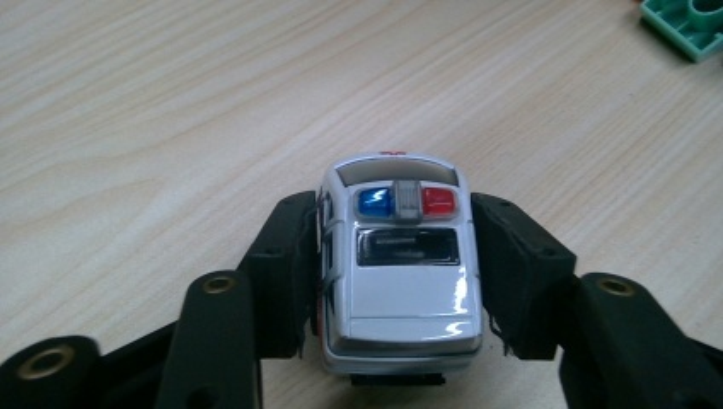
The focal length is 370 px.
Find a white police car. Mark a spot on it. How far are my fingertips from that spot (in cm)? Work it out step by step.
Where the fingertips would meet: at (395, 225), depth: about 11.2 cm
White police car: at (399, 292), depth: about 7.6 cm
Forward = object depth - fingertip depth = 7.6 - 11.2 = -3.6 cm
Right of the fingertips: about -0.2 cm
Down from the fingertips: about 1.2 cm
Total distance = sqrt(forward^2 + right^2 + down^2) = sqrt((-3.6)^2 + (-0.2)^2 + 1.2^2) = 3.8 cm
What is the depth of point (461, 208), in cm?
8.5
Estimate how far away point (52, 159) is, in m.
0.12
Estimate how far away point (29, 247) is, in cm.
11.3
